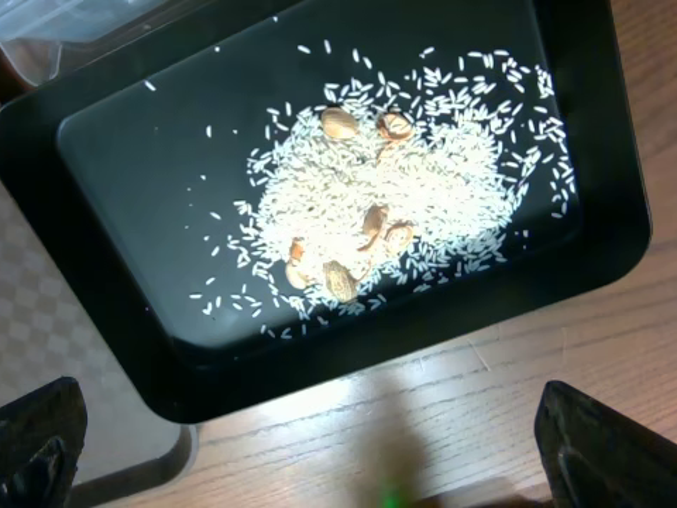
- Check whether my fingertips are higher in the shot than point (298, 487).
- Yes.
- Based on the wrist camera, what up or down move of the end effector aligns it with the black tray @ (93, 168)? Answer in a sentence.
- In the gripper's own frame, the black tray's up/down displacement from the approach line is 1.0 cm up.
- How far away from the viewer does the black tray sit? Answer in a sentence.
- Relative to the camera, the black tray sits at a depth of 24.7 cm.
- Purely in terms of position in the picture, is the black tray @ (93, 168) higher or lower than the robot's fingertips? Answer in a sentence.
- The black tray @ (93, 168) is higher in the picture.
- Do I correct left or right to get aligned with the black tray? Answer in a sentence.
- The lateral correction needed for the black tray is to the left.
